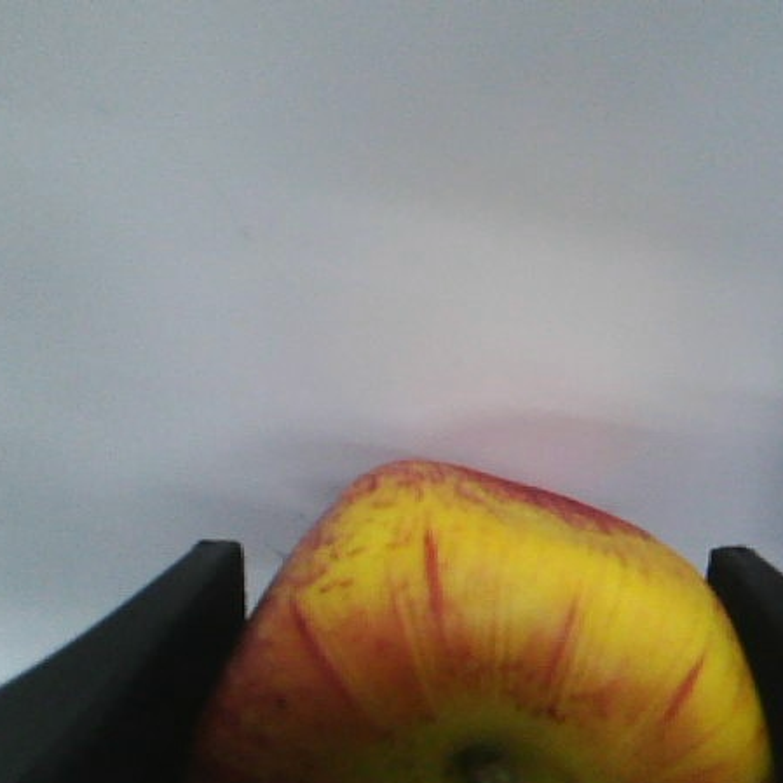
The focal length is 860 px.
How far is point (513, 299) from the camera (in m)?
0.133
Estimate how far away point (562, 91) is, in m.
0.118
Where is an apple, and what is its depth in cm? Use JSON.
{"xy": [475, 654], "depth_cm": 8.8}
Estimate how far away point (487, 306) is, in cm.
13.3
